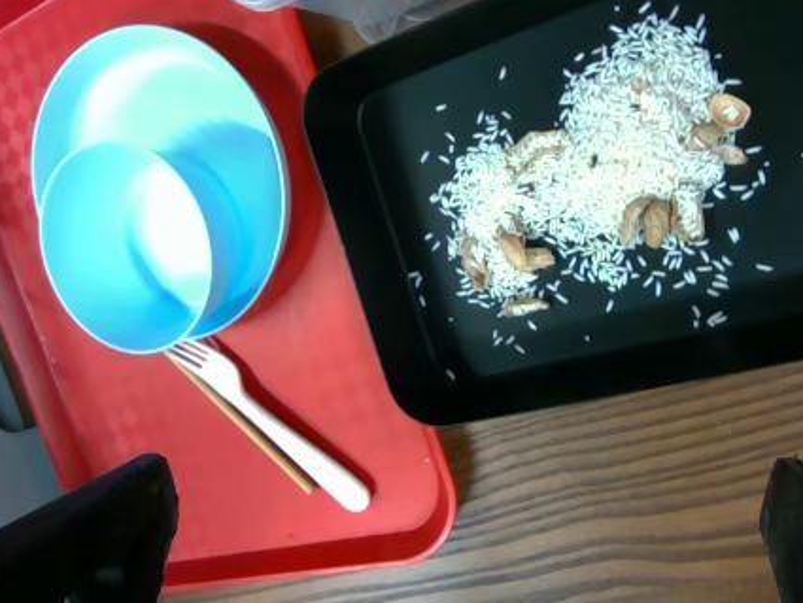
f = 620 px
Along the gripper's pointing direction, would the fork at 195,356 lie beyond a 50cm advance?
No
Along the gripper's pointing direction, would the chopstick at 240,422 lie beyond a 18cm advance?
Yes
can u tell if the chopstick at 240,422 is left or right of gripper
left
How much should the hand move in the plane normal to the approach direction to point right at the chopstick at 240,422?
Left by 14.6cm, down by 18.3cm
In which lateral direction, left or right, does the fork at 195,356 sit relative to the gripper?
left
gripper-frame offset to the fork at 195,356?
Left by 17.5cm, down by 14.5cm, forward by 25.6cm
